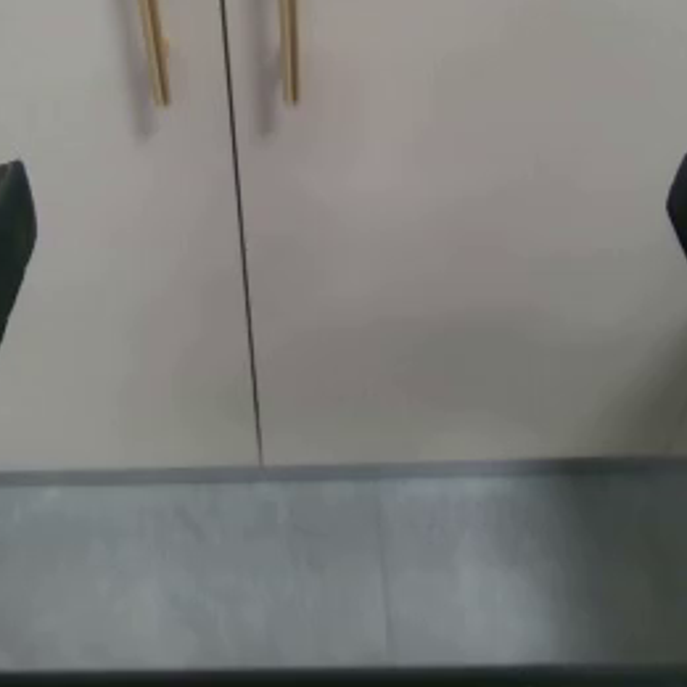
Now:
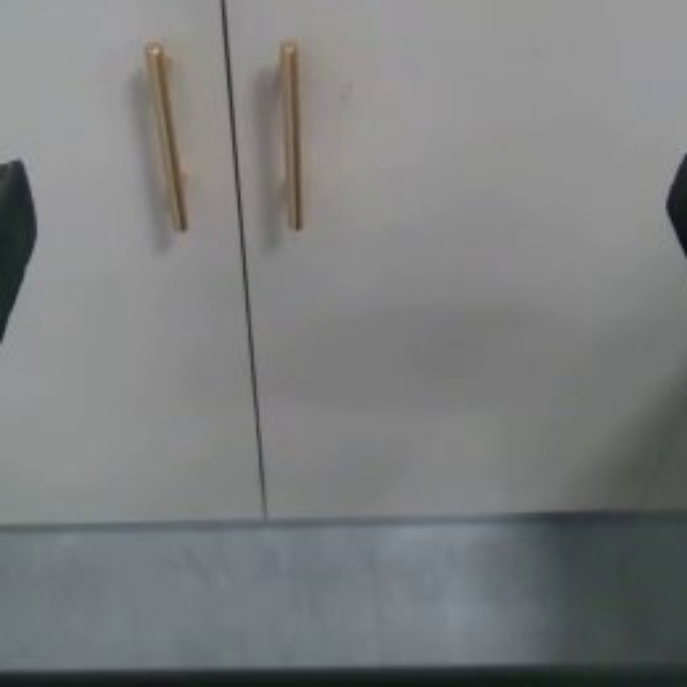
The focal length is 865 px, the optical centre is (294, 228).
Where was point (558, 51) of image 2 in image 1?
out of view
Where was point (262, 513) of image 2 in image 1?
[258, 459]
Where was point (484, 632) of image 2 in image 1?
[498, 591]
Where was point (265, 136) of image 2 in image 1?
out of view
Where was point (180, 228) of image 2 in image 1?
[163, 101]
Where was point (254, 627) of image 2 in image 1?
[250, 585]
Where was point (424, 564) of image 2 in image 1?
[432, 519]
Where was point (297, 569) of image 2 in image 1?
[296, 525]
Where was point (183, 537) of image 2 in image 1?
[174, 492]
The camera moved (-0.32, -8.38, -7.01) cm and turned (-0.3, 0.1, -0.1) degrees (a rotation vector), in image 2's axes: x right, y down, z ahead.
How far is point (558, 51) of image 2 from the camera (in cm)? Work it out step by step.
In image 1: out of view, so can't triangulate
Estimated depth ≈ 55.2 cm
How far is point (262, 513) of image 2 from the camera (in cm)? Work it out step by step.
In image 1: (258, 459)
Lens distortion: small
With the camera's turn undone = (258, 459) rotated by (0.3, -0.1, 0.1) degrees = (256, 454)
Parallax in y = 454 - 513 = -59 px
Pixels from centre = 454 - 228 = 226 px
Depth = (focal length · move down - pixels from centre · move ahead) / parallax = (865 · (-8.38) - 226 · (-7.01)) / (-59) = (-7248.7 - (-1584.26)) / (-59) = -5664.44 / (-59) = 96.0 cm
